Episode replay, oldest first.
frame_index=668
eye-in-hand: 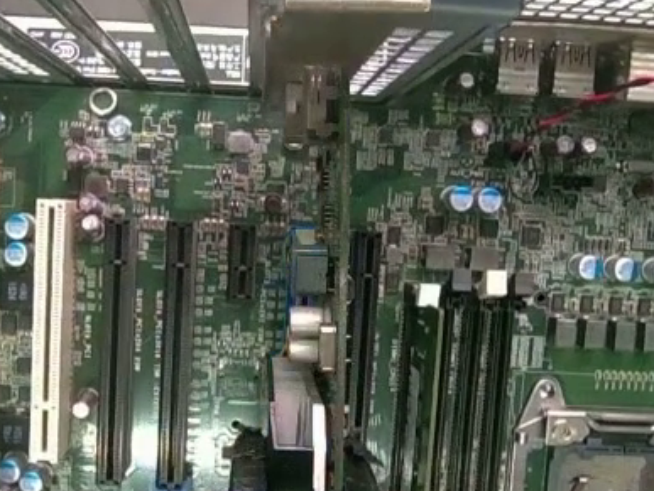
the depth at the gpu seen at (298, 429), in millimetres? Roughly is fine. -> 135 millimetres
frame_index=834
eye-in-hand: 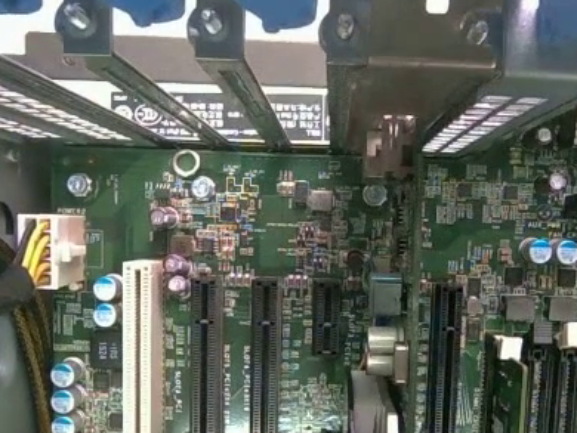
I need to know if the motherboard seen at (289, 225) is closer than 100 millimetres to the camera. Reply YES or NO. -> NO
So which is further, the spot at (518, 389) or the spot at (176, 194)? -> The spot at (176, 194)
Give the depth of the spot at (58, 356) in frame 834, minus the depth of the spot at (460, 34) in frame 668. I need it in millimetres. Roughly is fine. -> 73 millimetres
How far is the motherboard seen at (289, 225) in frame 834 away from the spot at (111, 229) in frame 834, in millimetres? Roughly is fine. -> 61 millimetres
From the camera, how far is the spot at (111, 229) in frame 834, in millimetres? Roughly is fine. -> 206 millimetres
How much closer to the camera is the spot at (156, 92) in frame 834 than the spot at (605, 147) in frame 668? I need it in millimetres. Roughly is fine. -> 111 millimetres
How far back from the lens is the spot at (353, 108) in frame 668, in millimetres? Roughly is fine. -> 227 millimetres
